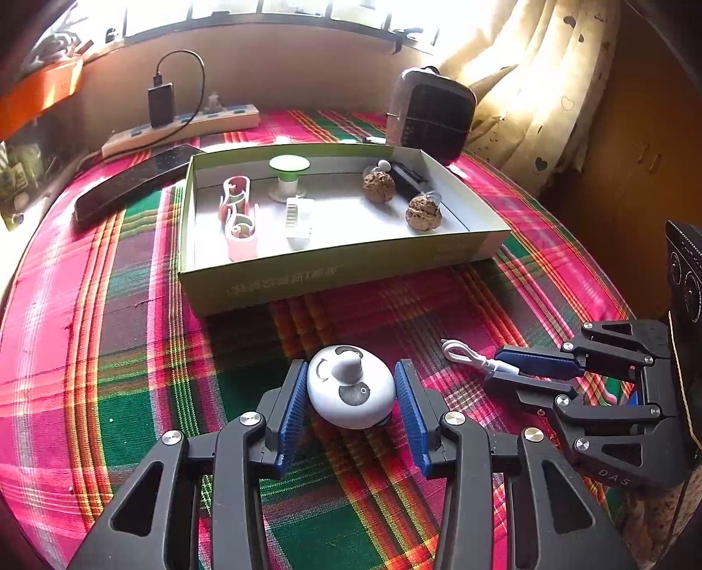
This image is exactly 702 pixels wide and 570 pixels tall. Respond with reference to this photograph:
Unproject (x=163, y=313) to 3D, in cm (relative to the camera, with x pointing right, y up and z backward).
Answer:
(-10.9, -0.9, -13.0)

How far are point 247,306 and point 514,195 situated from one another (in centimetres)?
43.3

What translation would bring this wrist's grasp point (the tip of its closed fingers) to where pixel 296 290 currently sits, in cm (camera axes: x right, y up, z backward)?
(-3.0, 3.9, -1.6)

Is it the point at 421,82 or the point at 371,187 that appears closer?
the point at 371,187

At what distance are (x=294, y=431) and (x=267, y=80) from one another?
581 mm

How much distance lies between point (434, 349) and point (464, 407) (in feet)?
0.128

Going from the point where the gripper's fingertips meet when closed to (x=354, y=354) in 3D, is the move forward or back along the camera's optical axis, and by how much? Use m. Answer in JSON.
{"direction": "back", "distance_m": 0.022}

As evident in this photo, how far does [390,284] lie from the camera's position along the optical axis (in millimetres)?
177

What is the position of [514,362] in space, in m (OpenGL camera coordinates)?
(0.099, -0.039, -0.139)

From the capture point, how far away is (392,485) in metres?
0.100

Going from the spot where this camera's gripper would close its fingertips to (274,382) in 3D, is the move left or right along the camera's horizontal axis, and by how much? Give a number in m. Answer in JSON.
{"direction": "left", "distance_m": 0.036}

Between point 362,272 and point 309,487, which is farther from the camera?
point 362,272

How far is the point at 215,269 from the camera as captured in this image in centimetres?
11.1

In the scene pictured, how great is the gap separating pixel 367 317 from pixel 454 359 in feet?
0.186

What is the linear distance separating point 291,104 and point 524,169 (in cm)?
77.9

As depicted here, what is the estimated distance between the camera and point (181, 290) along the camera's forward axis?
0.463 feet

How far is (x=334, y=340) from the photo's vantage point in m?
0.143

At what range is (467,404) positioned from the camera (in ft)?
0.435

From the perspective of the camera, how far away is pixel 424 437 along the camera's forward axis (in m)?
0.072

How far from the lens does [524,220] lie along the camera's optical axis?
0.310 meters

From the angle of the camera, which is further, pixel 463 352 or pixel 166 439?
pixel 463 352

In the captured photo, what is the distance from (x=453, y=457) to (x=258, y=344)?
0.105m

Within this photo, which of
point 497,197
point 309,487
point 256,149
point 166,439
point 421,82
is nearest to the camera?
point 166,439

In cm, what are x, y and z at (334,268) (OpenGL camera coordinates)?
(-0.9, 1.6, -14.5)

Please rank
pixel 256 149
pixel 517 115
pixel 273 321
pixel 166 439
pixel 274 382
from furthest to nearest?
pixel 517 115, pixel 256 149, pixel 273 321, pixel 274 382, pixel 166 439

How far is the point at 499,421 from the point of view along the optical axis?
0.128 metres

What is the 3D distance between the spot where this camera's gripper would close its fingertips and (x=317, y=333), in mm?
27
